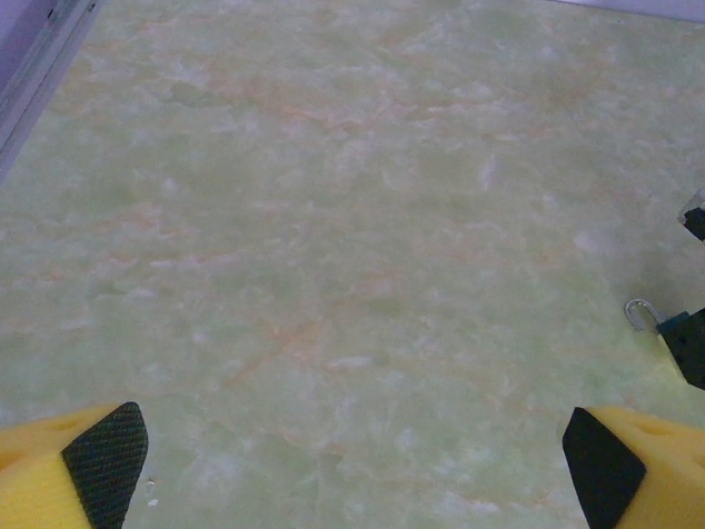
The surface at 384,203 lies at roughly 36 cm from the camera.
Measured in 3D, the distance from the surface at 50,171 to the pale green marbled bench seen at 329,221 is 23 cm.
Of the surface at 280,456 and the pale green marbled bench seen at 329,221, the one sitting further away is the pale green marbled bench seen at 329,221.
